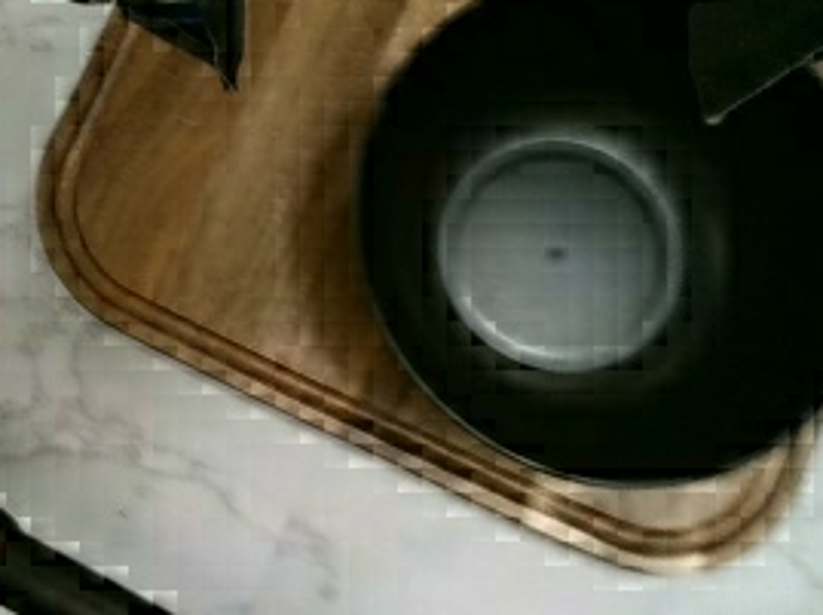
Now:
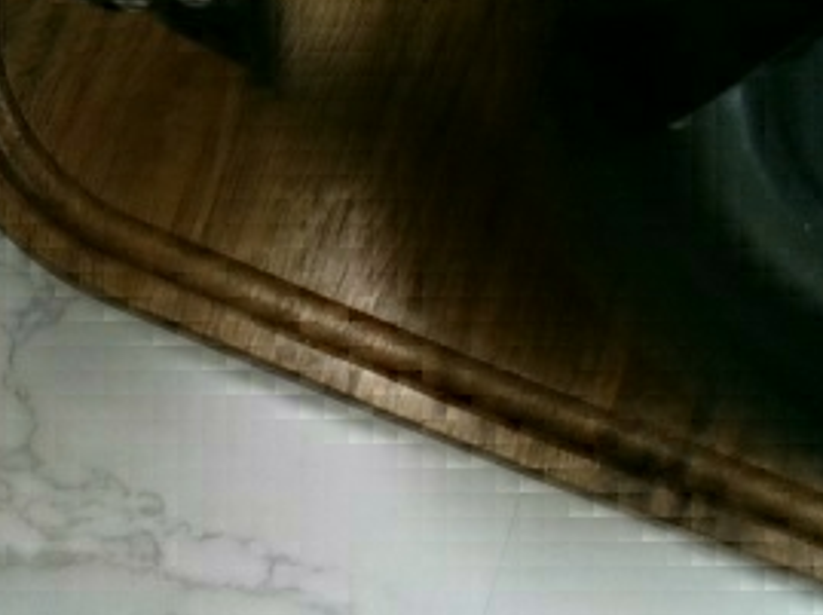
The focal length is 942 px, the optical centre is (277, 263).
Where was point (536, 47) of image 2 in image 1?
[337, 217]
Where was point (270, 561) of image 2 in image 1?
[192, 463]
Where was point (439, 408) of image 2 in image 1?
[272, 393]
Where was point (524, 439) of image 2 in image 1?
[311, 410]
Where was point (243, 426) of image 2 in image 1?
[183, 396]
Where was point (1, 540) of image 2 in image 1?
[63, 443]
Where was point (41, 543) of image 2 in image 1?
[82, 446]
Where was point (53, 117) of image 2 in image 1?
[98, 242]
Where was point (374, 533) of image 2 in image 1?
[244, 453]
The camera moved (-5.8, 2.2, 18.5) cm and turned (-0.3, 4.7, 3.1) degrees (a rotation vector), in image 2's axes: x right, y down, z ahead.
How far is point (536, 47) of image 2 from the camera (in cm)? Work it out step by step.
Match in image 1: (337, 217)
Lens distortion: small
Corrected for the turn = (337, 217) rotated by (0.3, -4.7, -3.1) degrees = (257, 211)
Shift in x = 257 - 536 = -279 px
Pixels from centre = 257 - 277 = -20 px
Depth = (focal length × move right - pixels from centre × move ahead) / shift = (942 × (-5.8) - (-20) × 18.5) / (-279) = (-5463.6 - (-370)) / (-279) = -5093.6 / (-279) = 18.3 cm
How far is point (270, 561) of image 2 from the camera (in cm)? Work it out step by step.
Match in image 1: (192, 463)
Lens distortion: small
Corrected for the turn = (192, 463) rotated by (0.3, -4.7, -3.1) degrees = (124, 466)
Shift in x = 124 - 270 = -146 px
Pixels from centre = 124 - 277 = -153 px
Depth = (focal length × move right - pixels from centre × move ahead) / shift = (942 × (-5.8) - (-153) × 18.5) / (-146) = (-5463.6 - (-2830.5)) / (-146) = -2633.1 / (-146) = 18.0 cm
